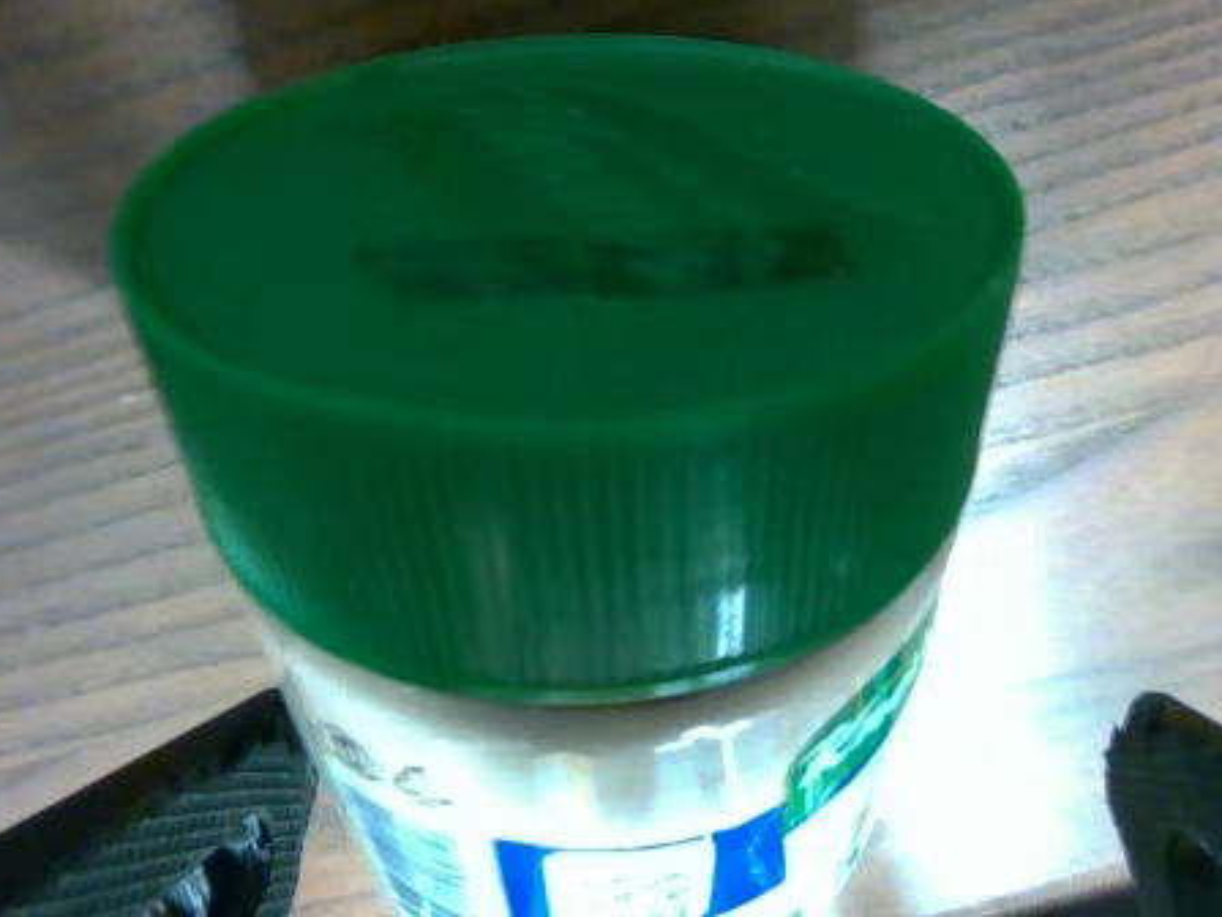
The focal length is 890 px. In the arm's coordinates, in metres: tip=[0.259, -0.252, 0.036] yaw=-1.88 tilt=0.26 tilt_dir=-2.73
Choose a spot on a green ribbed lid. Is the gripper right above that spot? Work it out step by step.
Green ribbed lid: at (530, 508)
Going straight down, the gripper lands at: (646, 463)
Offset right in the picture: about -0.012 m
Offset up in the picture: about 0.045 m (as if seen from straight overhead; perspective puts the point's pixel below the landing spot)
Picture right, in the arm's axes = (cos(yaw), sin(yaw)) = (cos(-1.88), sin(-1.88)) = (-0.304, -0.953)
Picture up, in the arm's axes = (-sin(yaw), cos(yaw)) = (0.953, -0.304)
Move = offset right * picture right + offset up * picture up = -0.012 * (-0.304, -0.953) + 0.045 * (0.953, -0.304) = (0.047, -0.002) m
New position = tip + move = (0.259, -0.252) + (0.047, -0.002) = (0.306, -0.254) m
Distance to move = sqrt(0.047^2 + (-0.002)^2) = 0.047 m
Lined up (within 0.02 m)? 0.047 >= 0.02, so no
